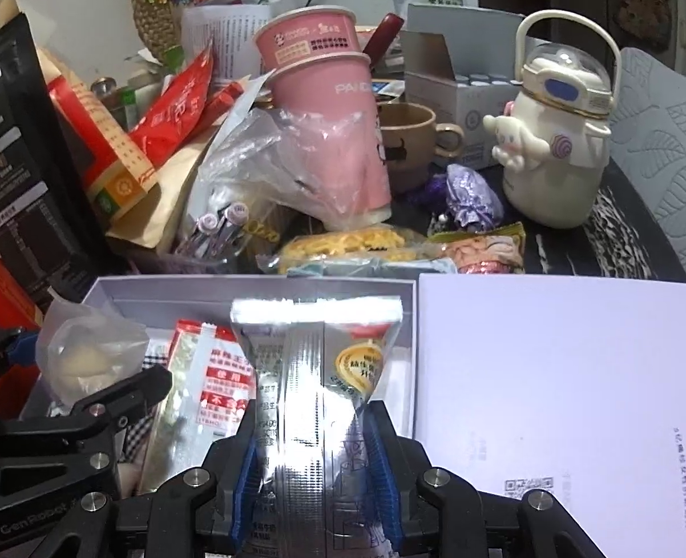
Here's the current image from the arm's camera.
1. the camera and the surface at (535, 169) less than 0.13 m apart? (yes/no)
No
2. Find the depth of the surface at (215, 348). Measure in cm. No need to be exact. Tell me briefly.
The surface at (215, 348) has a depth from the camera of 20 cm.
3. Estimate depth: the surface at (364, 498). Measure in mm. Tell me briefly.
The camera is separated from the surface at (364, 498) by 85 mm.
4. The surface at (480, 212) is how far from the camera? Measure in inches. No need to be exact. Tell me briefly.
The z-distance from the camera to the surface at (480, 212) is 10 in.
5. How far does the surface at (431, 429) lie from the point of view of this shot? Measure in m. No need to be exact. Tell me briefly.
The range from the camera to the surface at (431, 429) is 0.12 m.
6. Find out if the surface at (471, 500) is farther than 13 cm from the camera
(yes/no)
No
